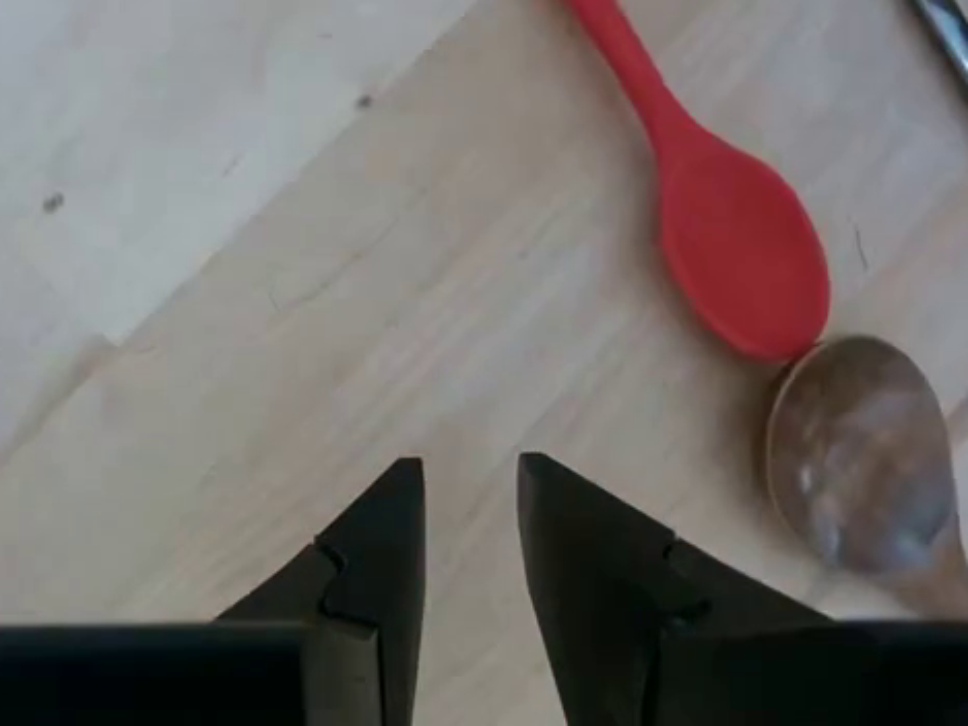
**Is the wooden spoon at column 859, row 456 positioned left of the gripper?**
no

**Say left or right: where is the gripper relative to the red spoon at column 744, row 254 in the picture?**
left

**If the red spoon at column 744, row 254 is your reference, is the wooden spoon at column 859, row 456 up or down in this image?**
down

